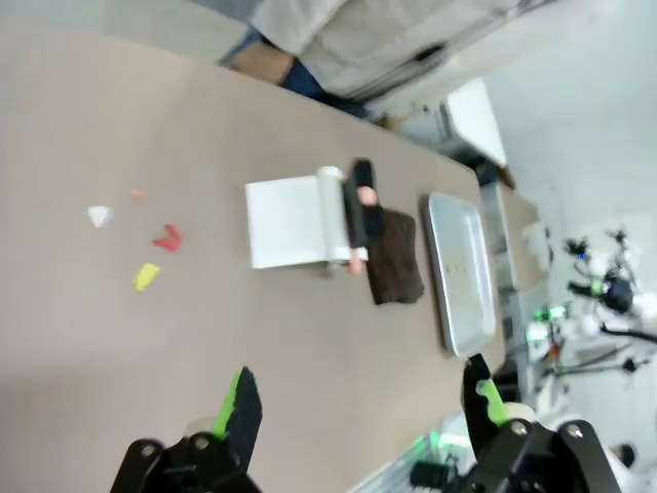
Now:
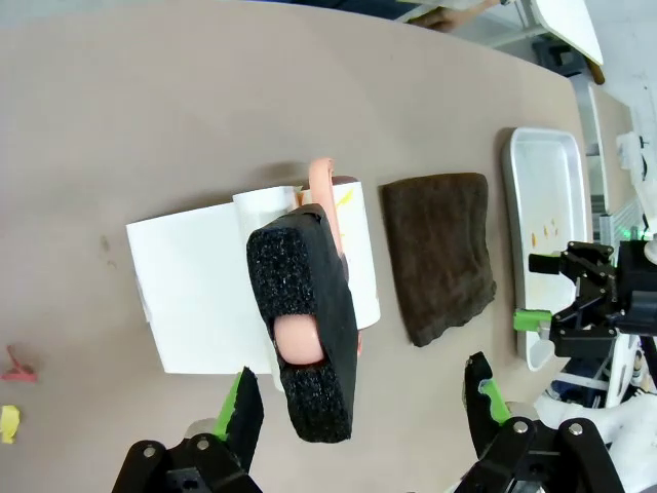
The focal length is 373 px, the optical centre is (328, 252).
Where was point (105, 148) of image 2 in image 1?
[237, 144]
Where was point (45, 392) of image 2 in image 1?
[181, 262]
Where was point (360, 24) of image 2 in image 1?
[347, 118]
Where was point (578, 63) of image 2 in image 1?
[491, 172]
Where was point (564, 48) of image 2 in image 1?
[479, 160]
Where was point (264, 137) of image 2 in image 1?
[305, 164]
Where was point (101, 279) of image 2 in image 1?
[228, 207]
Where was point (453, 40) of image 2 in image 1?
[393, 135]
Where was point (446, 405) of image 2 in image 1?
[400, 363]
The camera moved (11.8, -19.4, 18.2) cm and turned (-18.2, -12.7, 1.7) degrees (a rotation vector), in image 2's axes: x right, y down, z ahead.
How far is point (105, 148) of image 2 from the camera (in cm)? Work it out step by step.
In image 1: (237, 144)
Lens distortion: too large to triangulate
Depth by eye ~ 20.2 cm
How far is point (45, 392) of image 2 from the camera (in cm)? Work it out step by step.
In image 1: (181, 262)
Lens distortion: too large to triangulate
Depth by eye ~ 18.1 cm
